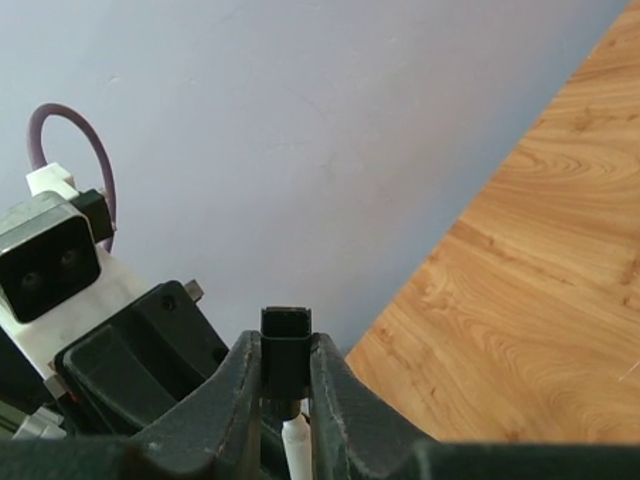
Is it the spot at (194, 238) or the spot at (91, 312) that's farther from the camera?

spot at (194, 238)

